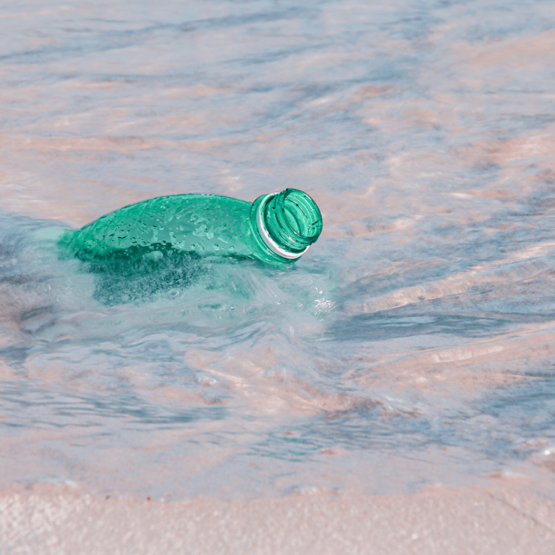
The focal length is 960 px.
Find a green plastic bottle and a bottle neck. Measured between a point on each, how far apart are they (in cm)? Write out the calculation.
Green plastic bottle: at (201, 228), depth ≈ 44.8 cm
Bottle neck: at (287, 223), depth ≈ 43.1 cm
Gap in the image plane ≈ 4.0 cm
Depth gap = 44.8 - 43.1 = 1.7 cm
Distance = sqrt(gap in the image plane^2 + depth gap^2) = sqrt(4.0^2 + 1.7^2) = 4.3 cm
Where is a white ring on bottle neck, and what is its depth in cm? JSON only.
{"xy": [267, 234], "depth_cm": 43.5}
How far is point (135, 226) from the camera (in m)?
0.457
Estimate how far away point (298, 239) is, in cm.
43.3
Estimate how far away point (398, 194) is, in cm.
55.8
